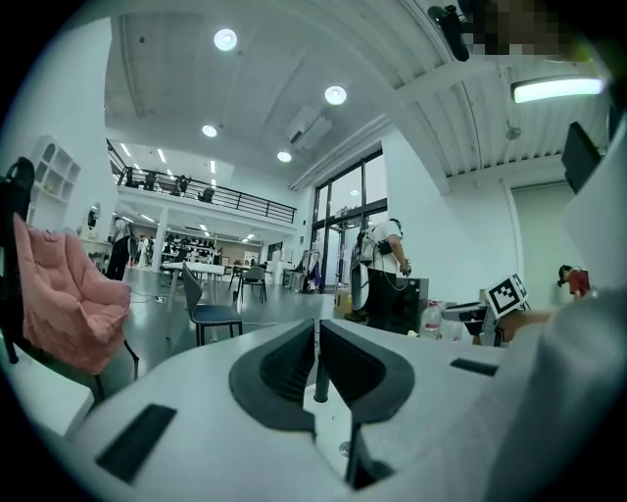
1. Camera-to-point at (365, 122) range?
11.9 feet, roughly.
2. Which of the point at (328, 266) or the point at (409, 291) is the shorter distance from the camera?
the point at (409, 291)
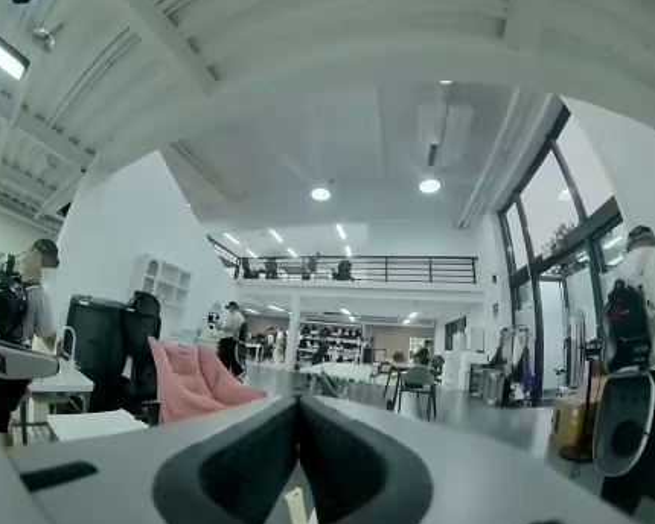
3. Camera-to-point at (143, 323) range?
4.1 feet, roughly.
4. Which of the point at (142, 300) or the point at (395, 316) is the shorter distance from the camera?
the point at (142, 300)
